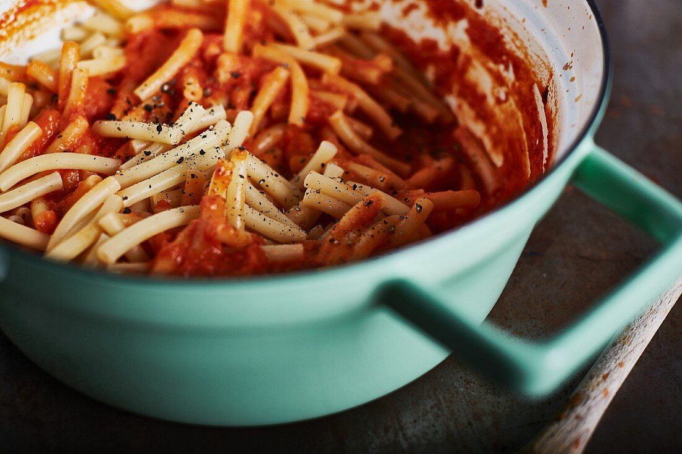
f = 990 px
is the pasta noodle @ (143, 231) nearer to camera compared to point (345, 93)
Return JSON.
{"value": true}
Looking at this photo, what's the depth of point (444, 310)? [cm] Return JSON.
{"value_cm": 31.1}
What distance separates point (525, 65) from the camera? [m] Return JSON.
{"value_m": 0.460}
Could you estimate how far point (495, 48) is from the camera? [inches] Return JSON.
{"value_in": 19.0}
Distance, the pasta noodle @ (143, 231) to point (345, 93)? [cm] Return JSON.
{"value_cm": 16.5}
